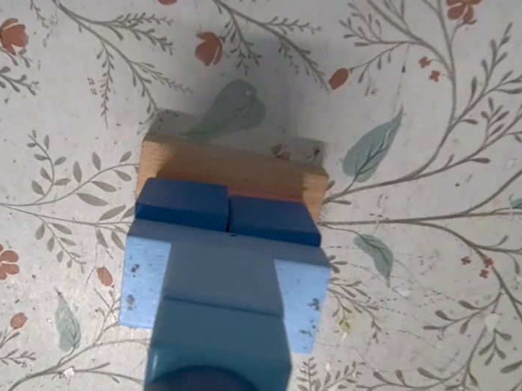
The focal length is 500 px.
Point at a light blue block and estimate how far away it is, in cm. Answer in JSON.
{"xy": [216, 337], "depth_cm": 10.4}
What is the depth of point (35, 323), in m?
0.24
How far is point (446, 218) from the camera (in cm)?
21.6
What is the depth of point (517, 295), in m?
0.23
